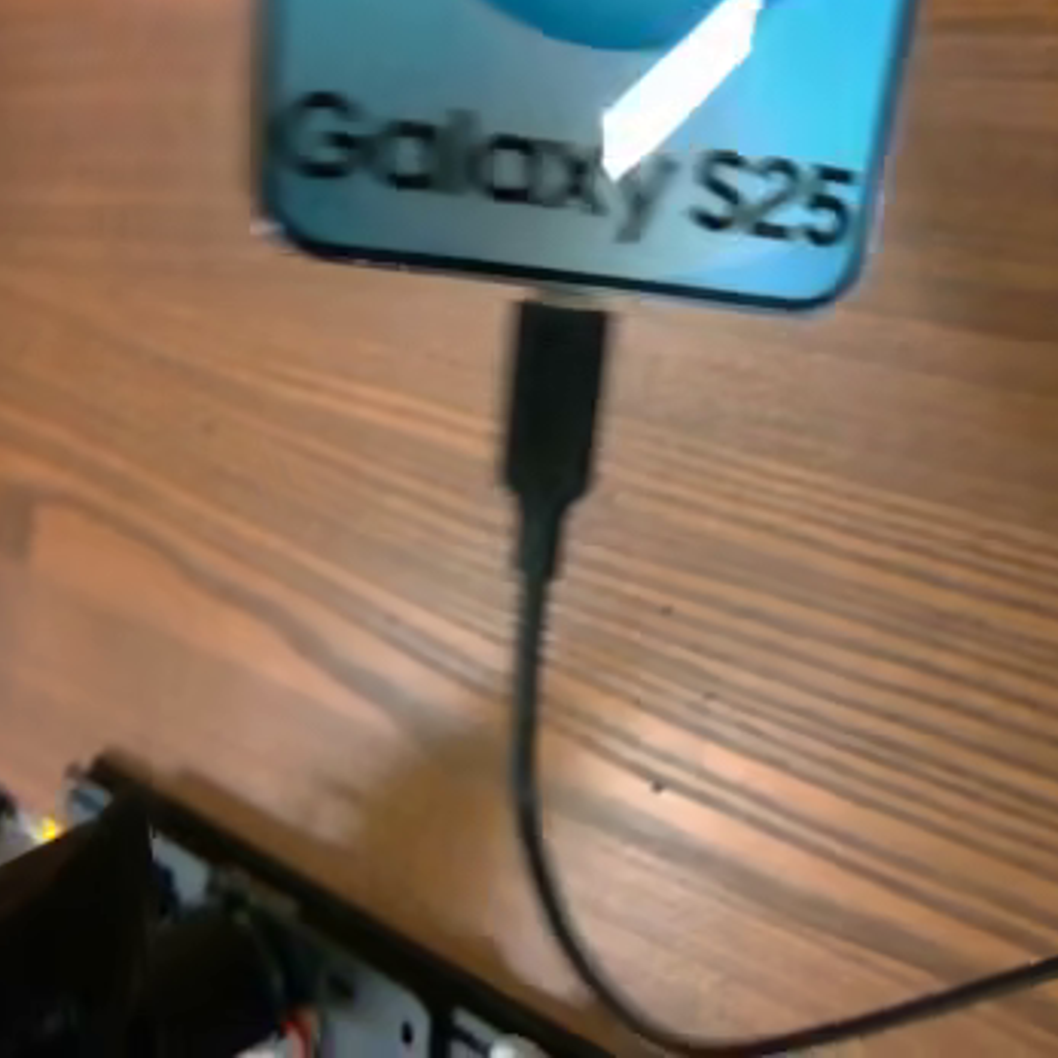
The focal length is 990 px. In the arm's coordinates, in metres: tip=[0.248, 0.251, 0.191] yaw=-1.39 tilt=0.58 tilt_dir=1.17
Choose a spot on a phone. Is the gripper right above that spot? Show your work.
Phone: pixel (583, 99)
Where the gripper would land: (987, 557)
Gap right in the picture ≈ -0.012 m
Gap up in the picture ≈ 0.075 m
Picture right, in the arm's axes = (cos(yaw), sin(yaw)) = (cos(-1.39), sin(-1.39)) = (0.180, -0.984)
Picture up, in the arm's axes = (-sin(yaw), cos(yaw)) = (0.984, 0.180)
Move = gap right × picture right + gap up × picture up = -0.012 × (0.180, -0.984) + 0.075 × (0.984, 0.180) = (0.072, 0.025) m
New position = tip + move = (0.248, 0.251) + (0.072, 0.025) = (0.320, 0.276) m
Distance to move = √(0.072² + 0.025²) = 0.076 m
Lined up (within 0.02 m)? 0.076 ≥ 0.02, so no
